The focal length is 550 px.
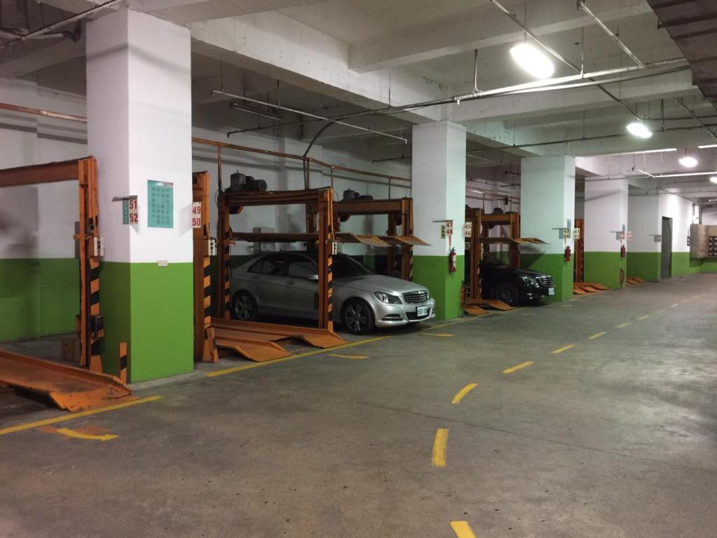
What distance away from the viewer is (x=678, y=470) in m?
3.84

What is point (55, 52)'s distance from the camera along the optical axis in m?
7.60

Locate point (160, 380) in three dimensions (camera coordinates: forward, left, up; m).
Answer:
(6.26, 2.23, -1.26)

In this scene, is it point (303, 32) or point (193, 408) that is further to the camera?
point (303, 32)

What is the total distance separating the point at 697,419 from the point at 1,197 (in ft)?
31.0

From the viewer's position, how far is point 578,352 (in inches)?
318

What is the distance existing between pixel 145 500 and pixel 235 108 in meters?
8.46

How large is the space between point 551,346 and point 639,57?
5.13 m

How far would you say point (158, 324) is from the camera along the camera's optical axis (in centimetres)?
628

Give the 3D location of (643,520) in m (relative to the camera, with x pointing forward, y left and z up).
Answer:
(3.14, -1.61, -1.42)

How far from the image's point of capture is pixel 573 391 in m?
5.95

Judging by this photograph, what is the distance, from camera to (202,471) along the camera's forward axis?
380 cm

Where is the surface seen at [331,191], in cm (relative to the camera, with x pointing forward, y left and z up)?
(878, 42, 123)

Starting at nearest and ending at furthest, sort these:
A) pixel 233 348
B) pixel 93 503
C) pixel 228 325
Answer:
pixel 93 503 → pixel 233 348 → pixel 228 325

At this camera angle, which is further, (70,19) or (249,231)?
(249,231)

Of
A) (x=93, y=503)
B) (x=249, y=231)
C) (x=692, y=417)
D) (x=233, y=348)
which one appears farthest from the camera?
(x=249, y=231)

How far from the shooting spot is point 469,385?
618 centimetres

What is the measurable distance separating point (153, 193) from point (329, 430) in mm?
3349

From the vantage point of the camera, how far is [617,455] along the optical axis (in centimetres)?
411

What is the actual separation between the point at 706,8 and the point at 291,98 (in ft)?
30.1

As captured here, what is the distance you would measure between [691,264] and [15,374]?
33.5 m

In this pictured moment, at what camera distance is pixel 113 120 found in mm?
6080

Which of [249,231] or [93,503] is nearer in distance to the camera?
[93,503]
